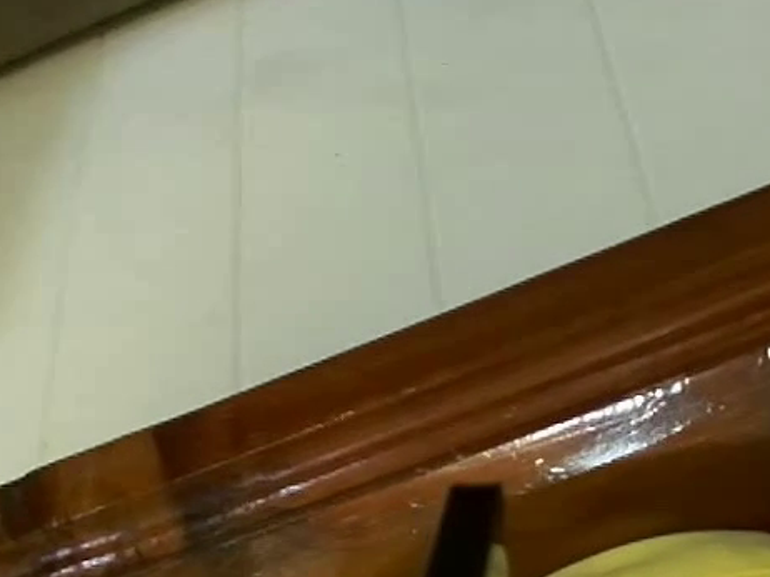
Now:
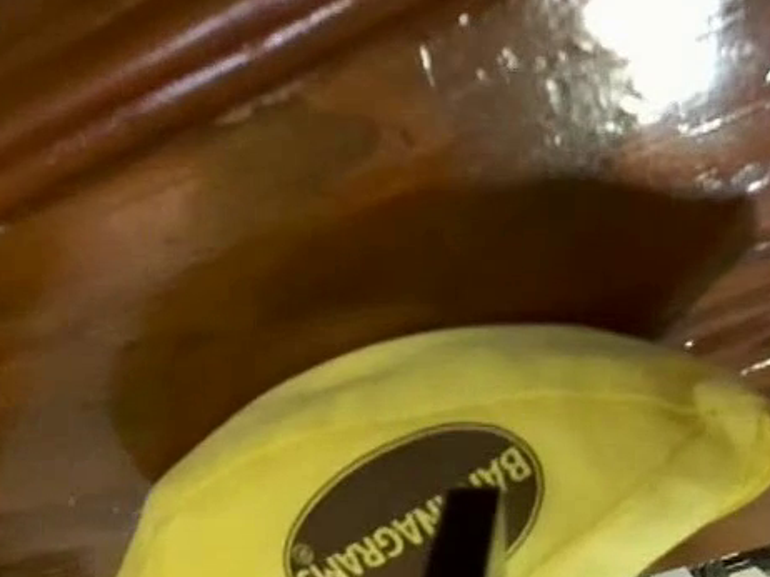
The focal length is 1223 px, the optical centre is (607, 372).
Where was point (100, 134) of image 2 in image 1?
[547, 400]
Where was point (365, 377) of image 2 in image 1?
[636, 563]
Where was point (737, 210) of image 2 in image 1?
out of view
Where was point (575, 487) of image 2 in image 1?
out of view
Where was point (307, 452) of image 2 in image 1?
out of view
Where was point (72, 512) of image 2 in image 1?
out of view
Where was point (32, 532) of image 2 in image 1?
out of view
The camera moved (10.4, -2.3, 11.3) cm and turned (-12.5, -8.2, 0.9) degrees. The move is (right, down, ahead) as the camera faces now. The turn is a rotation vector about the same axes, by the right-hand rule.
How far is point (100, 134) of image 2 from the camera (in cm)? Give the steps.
Match in image 1: (547, 400)
Lens distortion: small
With the camera's turn undone = (547, 400) rotated by (12.5, 8.2, -0.9) degrees = (722, 129)
Parallax in x = 722 - 100 = 622 px
Pixels from centre = 722 - 607 = 115 px
Depth = (focal length * move right - pixels from centre * move ahead) / parallax = (1223 * 10.4 - 115 * 11.3) / 622 = (12719.2 - 1299.5) / 622 = 11419.7 / 622 = 18.4 cm
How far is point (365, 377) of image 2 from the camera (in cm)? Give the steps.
Match in image 1: (636, 563)
Lens distortion: small
With the camera's turn undone = (636, 563) rotated by (12.5, 8.2, -0.9) degrees = (813, 293)
Parallax in x = 813 - 365 = 448 px
Pixels from centre = 813 - 607 = 206 px
Depth = (focal length * move right - pixels from centre * move ahead) / parallax = (1223 * 10.4 - 206 * 11.3) / 448 = (12719.2 - 2327.8) / 448 = 10391.4 / 448 = 23.2 cm
